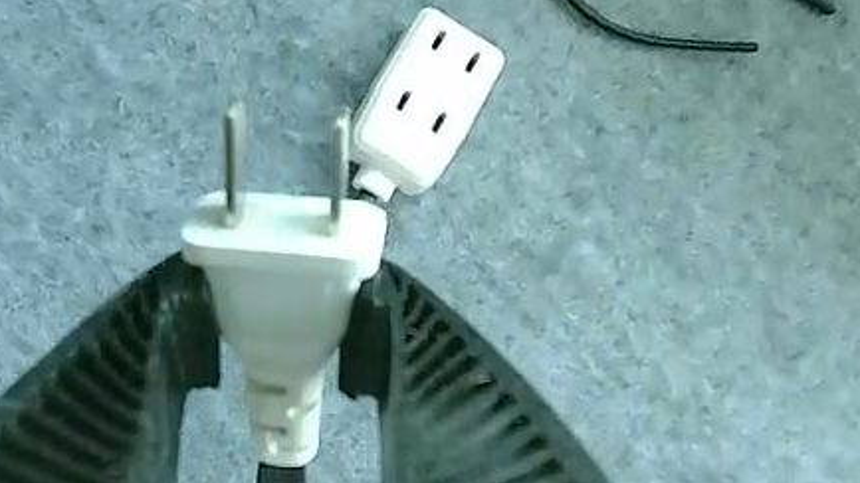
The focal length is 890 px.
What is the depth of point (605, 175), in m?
0.29
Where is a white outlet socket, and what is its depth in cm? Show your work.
Position in the image: (434, 94)
Edges: (381, 172), (467, 30)
Apparent size = √((467 - 381)² + (172 - 30)²) = 166 px
Actual size ≈ 4.9 cm
Distance from the camera = focal length × actual size / apparent size = 890 × 4.9 / 166 = 26.3 cm
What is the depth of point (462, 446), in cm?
9.1
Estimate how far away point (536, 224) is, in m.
0.28
